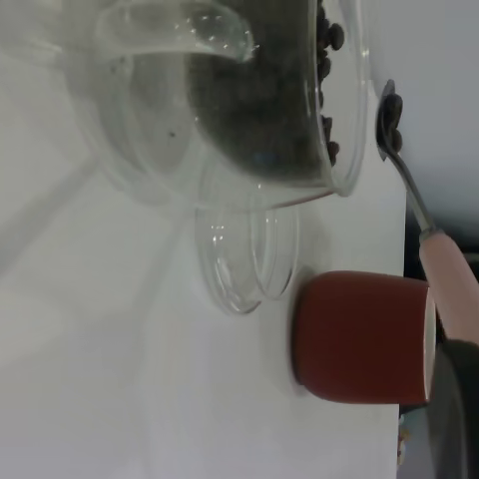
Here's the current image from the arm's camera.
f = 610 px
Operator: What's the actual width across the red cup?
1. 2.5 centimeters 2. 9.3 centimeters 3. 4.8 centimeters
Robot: 2. 9.3 centimeters
